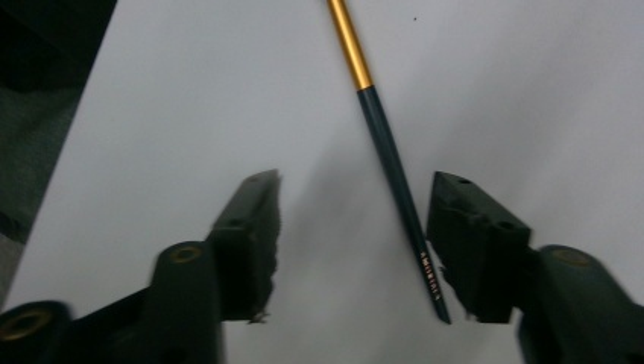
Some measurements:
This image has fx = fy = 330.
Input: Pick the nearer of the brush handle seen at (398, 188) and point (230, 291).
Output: point (230, 291)
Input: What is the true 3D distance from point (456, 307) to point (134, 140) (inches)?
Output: 6.2 inches
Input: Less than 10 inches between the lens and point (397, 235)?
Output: yes
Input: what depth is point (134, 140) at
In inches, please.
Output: 5.5 inches
